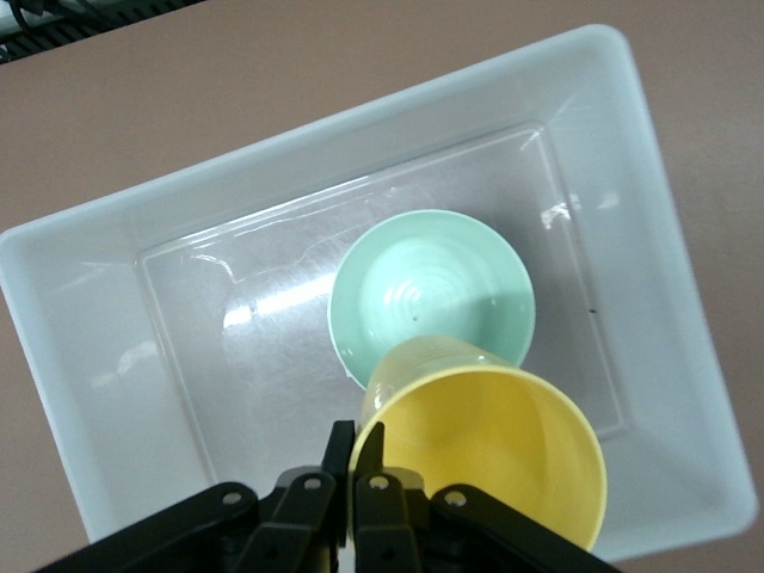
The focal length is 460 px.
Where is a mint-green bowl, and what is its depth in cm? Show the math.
Pixel: (424, 290)
Edges: (328, 307), (530, 279)
Apparent span = √((530 − 328)² + (307 − 279)²) = 204 px
Physical span ≈ 12.7 cm
Depth = focal length × physical span / apparent span = 460 × 12.7 / 204 = 28.6 cm
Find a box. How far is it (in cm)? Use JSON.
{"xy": [84, 371], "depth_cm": 26.1}
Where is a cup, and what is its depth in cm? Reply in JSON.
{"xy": [484, 458], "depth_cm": 19.8}
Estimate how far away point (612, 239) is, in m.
0.263
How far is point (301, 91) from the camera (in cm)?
31.4
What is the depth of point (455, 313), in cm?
31.4
